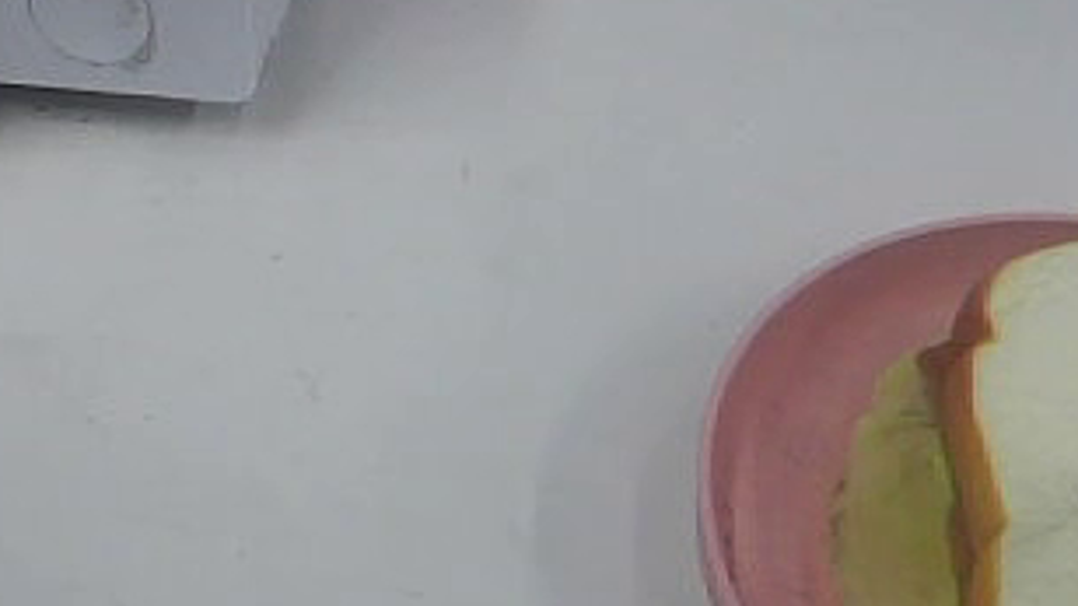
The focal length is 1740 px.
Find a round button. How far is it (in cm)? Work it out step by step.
Pixel: (89, 8)
Endpoints: (29, 14), (148, 14)
Size in the image = 148 - 29 = 119 px
Physical size ≈ 3.5 cm
Depth = focal length × physical size / size in the image = 1740 × 3.5 / 119 = 51.2 cm
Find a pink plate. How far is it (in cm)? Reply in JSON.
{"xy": [803, 369], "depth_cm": 45.5}
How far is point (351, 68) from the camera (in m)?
0.56
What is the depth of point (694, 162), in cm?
53.7
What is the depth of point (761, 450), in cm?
44.2
